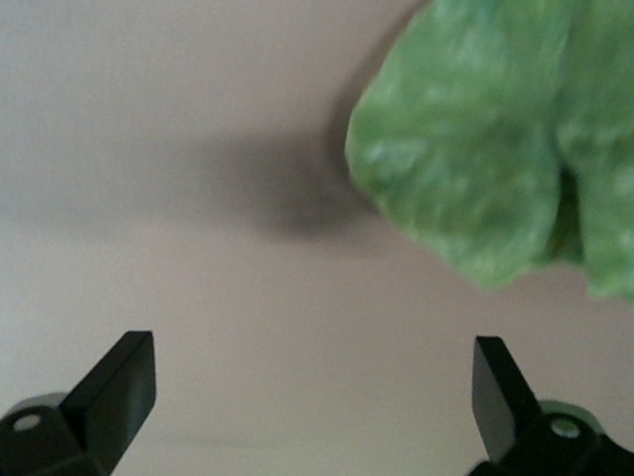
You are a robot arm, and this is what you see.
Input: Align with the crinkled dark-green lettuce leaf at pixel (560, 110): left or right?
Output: right
